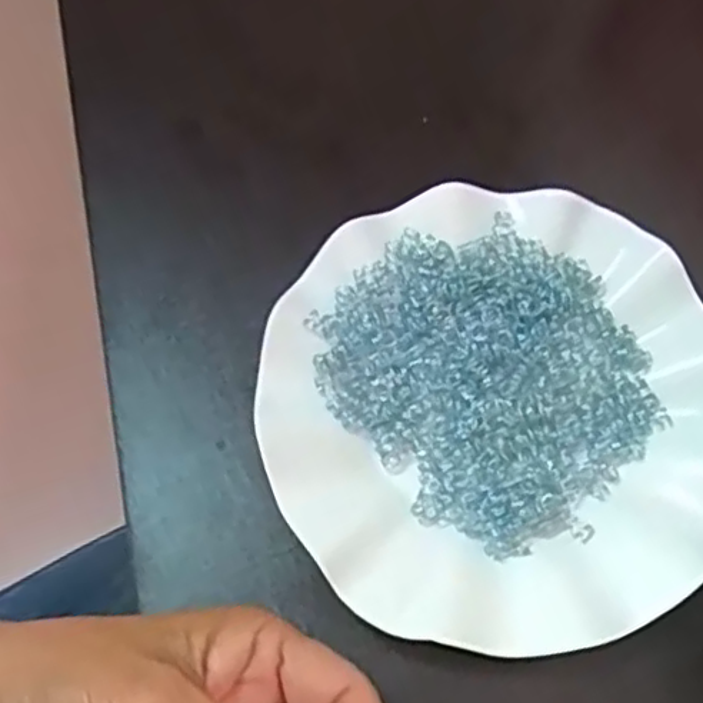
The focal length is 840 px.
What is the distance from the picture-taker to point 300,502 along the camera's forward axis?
30.4 centimetres

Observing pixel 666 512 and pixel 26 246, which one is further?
pixel 26 246

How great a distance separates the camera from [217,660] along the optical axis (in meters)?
0.26

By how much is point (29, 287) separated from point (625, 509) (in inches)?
42.37

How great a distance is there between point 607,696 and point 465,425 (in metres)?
0.11

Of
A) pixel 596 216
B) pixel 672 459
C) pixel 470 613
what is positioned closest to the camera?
pixel 470 613

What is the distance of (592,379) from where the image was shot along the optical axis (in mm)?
335

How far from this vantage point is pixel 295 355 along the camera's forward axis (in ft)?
1.07

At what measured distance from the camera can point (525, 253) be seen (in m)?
0.35

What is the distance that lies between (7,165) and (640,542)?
48.91 inches

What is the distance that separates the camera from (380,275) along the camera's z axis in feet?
1.12

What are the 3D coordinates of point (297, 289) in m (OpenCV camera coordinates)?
(-0.021, -0.024, 0.336)

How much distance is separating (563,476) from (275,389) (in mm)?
116

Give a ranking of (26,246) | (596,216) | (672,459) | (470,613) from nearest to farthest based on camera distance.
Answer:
(470,613)
(672,459)
(596,216)
(26,246)

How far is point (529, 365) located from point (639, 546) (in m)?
0.08

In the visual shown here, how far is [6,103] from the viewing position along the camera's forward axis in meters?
1.26

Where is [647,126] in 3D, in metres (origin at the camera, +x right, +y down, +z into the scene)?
(0.164, -0.124, 0.457)

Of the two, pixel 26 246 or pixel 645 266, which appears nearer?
pixel 645 266

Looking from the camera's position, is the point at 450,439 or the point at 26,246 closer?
the point at 450,439

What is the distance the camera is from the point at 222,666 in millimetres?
259

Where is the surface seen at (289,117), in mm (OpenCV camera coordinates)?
(-28, -109, 397)

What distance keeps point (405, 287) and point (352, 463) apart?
0.247 ft

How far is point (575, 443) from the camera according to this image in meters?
0.32
